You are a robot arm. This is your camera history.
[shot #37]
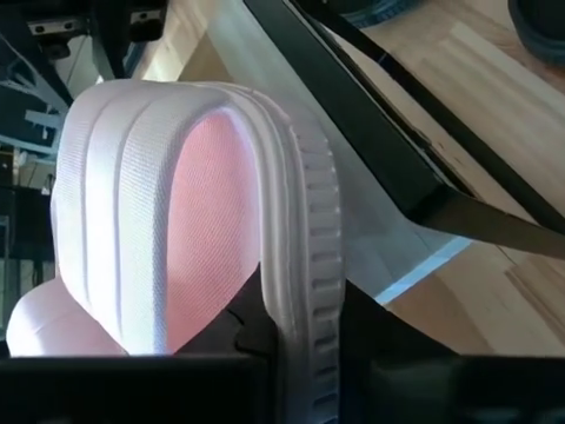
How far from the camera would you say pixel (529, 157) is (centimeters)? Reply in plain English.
I'd estimate 23.2 cm.

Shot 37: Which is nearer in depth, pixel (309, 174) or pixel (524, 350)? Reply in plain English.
Pixel (309, 174) is nearer the lens.

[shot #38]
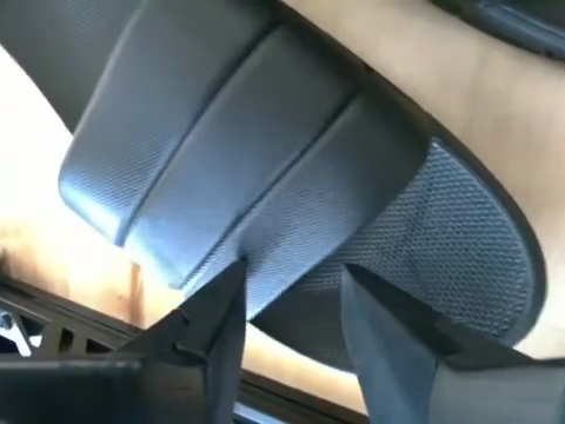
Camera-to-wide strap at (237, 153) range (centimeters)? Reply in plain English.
Somewhere near 11.0 cm.

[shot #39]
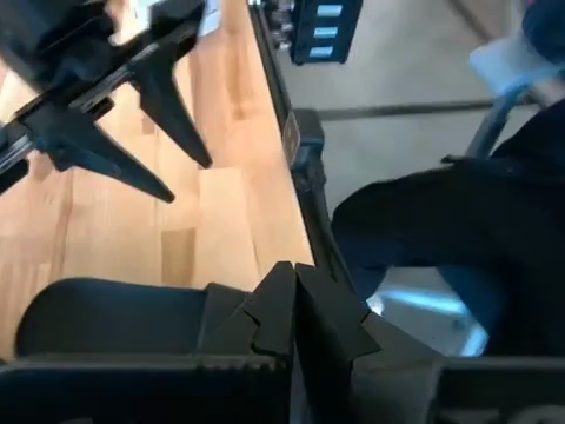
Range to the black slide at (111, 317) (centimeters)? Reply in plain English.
Estimated at 26.7 cm.

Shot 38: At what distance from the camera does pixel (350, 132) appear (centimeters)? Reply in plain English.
Somewhere near 10.4 cm.

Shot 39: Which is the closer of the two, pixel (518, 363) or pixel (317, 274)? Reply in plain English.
Pixel (518, 363) sits closer.

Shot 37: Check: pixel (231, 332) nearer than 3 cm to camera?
No.

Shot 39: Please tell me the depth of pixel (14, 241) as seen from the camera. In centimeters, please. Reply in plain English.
It's roughly 32.7 cm from the lens.

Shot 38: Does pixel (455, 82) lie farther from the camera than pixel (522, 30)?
Yes.

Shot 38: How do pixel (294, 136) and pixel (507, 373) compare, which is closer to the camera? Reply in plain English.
Pixel (507, 373) is nearer.

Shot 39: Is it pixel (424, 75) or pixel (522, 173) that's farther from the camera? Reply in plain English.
Pixel (424, 75) is the more distant one.

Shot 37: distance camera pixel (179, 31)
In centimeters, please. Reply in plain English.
The camera is 61.6 cm from pixel (179, 31).

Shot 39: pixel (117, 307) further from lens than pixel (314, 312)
Yes.

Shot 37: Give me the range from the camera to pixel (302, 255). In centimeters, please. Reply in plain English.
That's 7.5 cm.

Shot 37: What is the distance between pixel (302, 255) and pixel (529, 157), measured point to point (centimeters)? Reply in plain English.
That's roughly 21.6 cm.

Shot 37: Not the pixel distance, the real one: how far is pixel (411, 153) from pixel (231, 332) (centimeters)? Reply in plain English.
About 5.8 cm.

